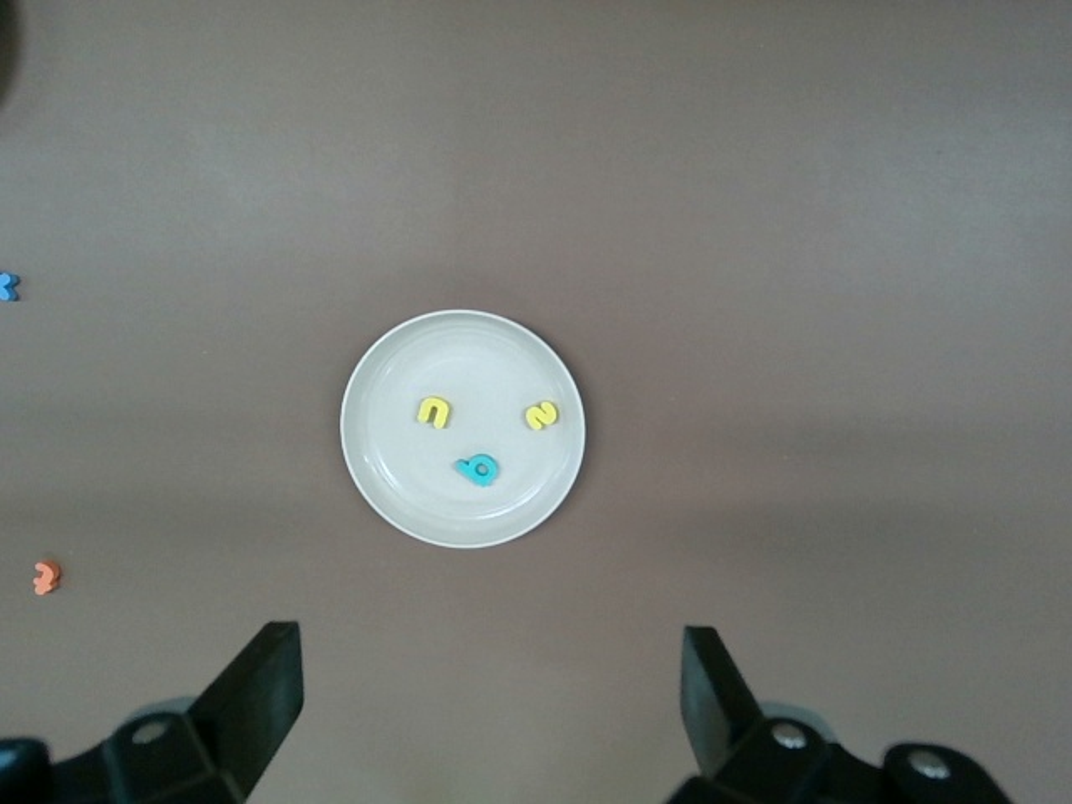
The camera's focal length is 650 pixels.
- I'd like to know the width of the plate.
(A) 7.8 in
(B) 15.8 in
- A
